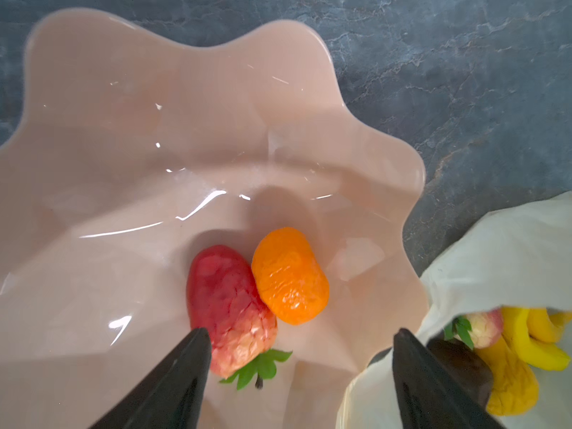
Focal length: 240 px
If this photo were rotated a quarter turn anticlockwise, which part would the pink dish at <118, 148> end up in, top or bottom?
Bottom

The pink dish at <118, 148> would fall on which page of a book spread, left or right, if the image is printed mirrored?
Right

